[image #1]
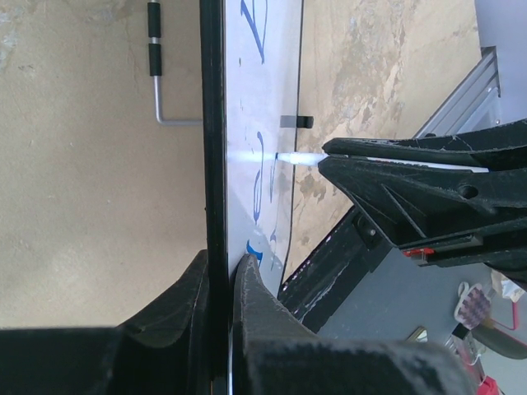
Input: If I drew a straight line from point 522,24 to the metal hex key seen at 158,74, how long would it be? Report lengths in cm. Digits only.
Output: 56.9
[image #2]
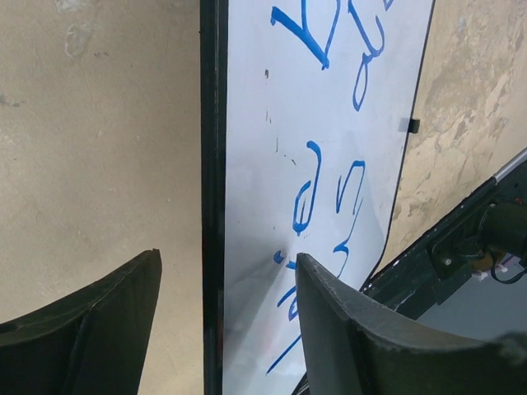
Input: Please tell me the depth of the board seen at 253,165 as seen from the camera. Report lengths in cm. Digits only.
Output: 11.8
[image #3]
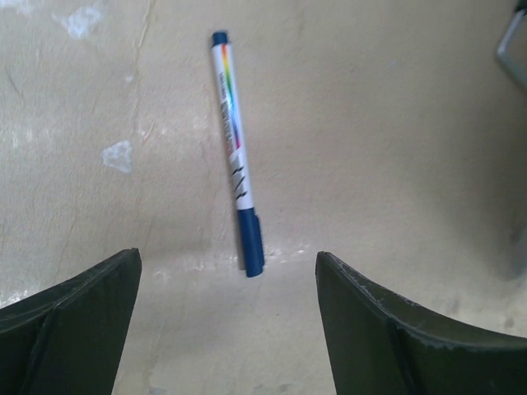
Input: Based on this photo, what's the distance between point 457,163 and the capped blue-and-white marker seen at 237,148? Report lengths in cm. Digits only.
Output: 18.0
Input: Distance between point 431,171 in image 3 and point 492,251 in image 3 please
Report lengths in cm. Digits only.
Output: 10.0
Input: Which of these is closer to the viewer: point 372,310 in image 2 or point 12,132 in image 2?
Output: point 372,310 in image 2
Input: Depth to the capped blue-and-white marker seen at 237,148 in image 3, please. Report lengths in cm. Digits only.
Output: 20.8
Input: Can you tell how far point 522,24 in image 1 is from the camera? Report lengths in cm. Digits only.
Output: 55.5
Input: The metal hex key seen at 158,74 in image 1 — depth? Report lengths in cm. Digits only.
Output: 30.3
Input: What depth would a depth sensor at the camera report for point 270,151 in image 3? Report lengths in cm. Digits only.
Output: 21.9
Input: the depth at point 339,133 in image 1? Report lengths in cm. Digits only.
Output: 45.7
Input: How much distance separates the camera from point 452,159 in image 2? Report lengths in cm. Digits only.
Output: 42.8
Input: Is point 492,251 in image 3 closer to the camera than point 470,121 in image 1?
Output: Yes.
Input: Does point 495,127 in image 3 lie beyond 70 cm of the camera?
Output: No.
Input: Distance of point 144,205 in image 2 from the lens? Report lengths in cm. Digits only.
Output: 28.5
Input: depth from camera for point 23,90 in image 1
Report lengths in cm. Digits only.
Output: 25.0
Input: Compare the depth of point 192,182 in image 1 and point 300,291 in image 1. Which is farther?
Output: point 300,291 in image 1
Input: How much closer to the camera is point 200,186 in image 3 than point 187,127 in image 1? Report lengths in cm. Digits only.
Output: 12.8
